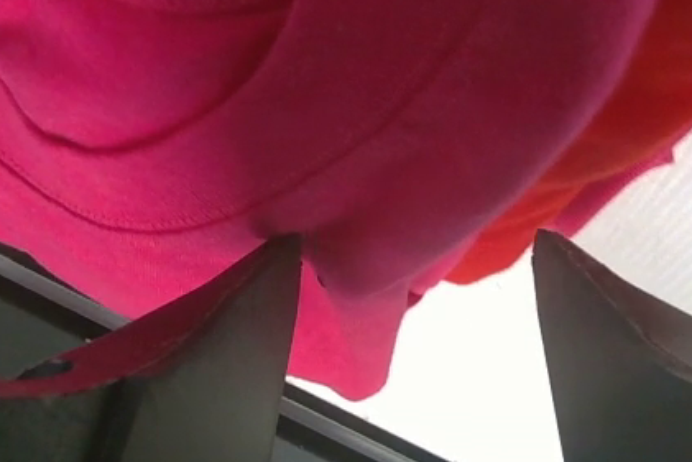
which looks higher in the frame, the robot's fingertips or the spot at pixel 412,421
the robot's fingertips
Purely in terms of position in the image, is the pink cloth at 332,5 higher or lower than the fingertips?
higher
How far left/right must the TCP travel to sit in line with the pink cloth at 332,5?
left: 1.1 cm
